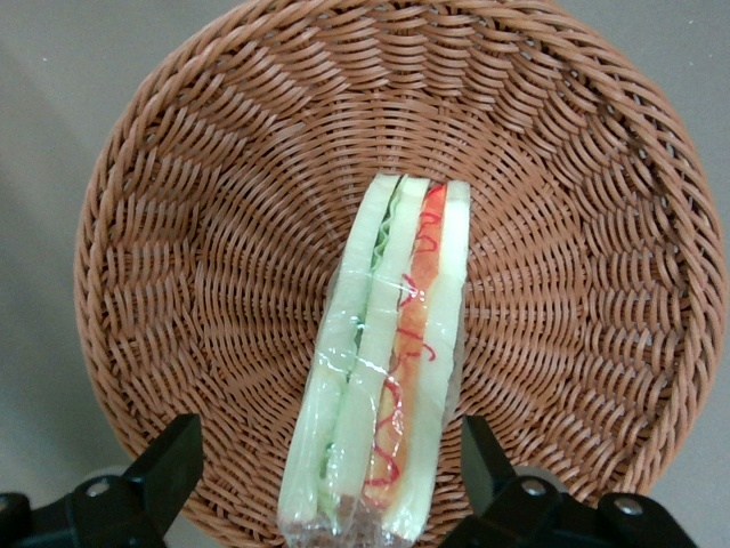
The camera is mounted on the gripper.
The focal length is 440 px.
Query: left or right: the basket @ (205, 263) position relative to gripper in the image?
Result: left
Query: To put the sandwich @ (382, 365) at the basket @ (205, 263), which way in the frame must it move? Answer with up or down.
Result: up
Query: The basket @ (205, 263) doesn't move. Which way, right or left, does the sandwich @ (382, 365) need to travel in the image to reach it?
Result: left
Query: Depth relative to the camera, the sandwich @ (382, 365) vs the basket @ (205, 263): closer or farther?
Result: closer
